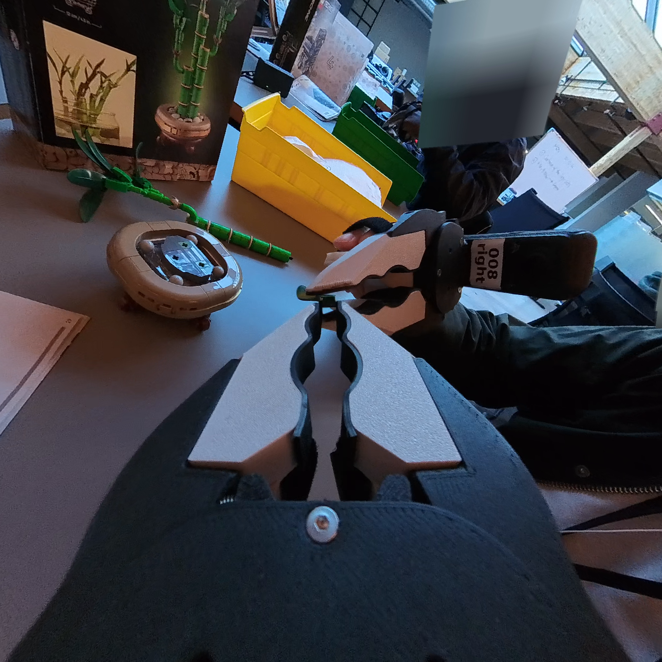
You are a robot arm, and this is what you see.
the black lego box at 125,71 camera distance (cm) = 26
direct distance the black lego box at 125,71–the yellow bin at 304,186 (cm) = 24
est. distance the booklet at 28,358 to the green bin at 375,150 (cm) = 82
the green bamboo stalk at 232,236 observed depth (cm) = 35
